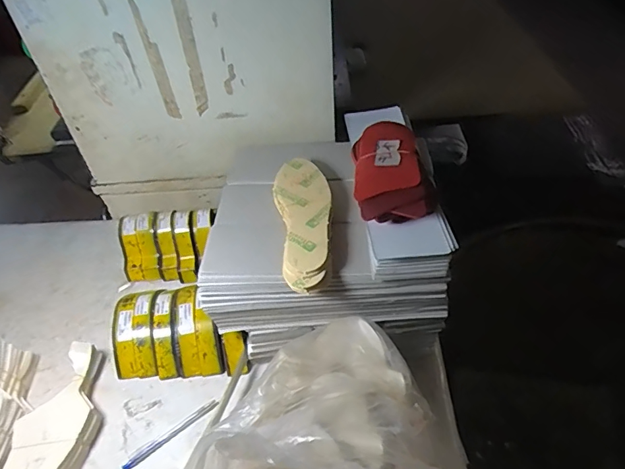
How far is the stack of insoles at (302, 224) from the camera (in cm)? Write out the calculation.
Endpoints: (301, 158), (301, 292)
True size ~ 18.7 cm
Size in pixels = 292 - 158 = 134 px
Focal length ~ 470 px
Depth = focal length * true size / size in pixels = 470 * 18.7 / 134 = 65.6 cm
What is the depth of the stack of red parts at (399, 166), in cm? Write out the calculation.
Endpoints: (394, 121), (394, 223)
True size ~ 13.5 cm
Size in pixels = 223 - 121 = 102 px
Depth = focal length * true size / size in pixels = 470 * 13.5 / 102 = 62.2 cm
